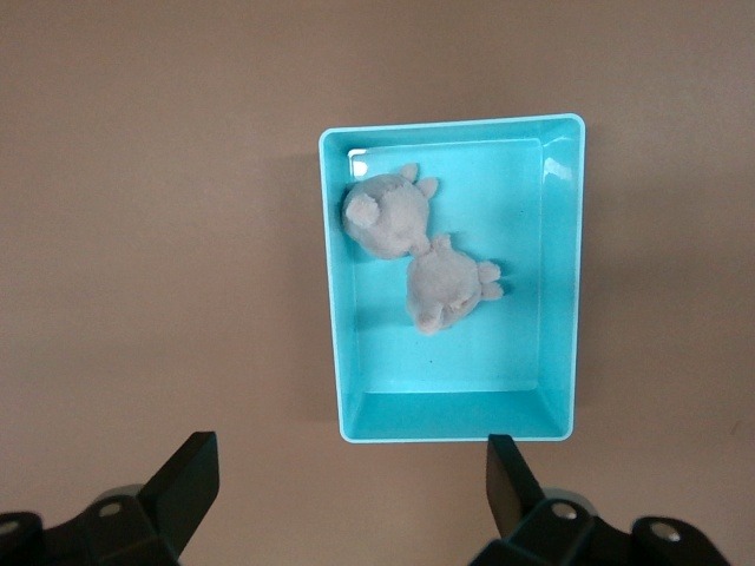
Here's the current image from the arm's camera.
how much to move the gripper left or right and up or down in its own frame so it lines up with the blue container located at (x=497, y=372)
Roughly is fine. Right by 15 centimeters, then down by 8 centimeters
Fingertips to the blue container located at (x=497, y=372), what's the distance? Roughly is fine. ~43 centimeters
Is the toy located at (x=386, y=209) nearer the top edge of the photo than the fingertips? Yes
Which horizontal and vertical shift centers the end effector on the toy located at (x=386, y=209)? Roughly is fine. Right by 1 centimeter, then up by 11 centimeters
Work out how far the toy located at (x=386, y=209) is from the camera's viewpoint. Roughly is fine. ~46 centimeters
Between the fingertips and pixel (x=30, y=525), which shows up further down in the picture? Pixel (x=30, y=525)
